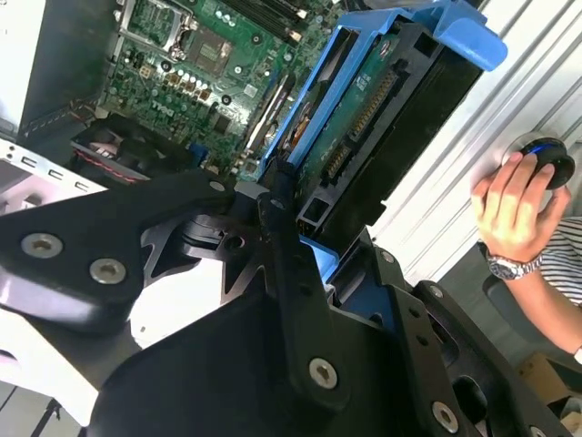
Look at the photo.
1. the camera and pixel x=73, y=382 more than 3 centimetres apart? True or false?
true
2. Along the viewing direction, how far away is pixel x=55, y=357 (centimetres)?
6.3 centimetres
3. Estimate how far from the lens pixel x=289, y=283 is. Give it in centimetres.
8.4 centimetres
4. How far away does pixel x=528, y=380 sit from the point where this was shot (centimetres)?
192.6 centimetres
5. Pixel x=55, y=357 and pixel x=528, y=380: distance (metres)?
2.450 metres
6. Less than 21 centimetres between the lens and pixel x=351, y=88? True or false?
true
